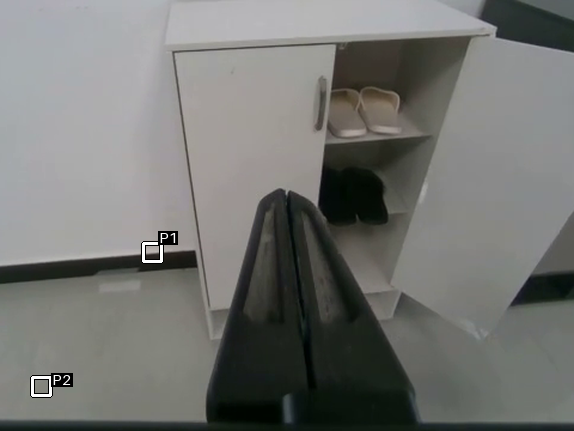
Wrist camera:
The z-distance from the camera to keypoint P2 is 0.85 m.
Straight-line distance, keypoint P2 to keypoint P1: 0.42 m.
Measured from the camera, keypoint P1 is 1.10 m away.
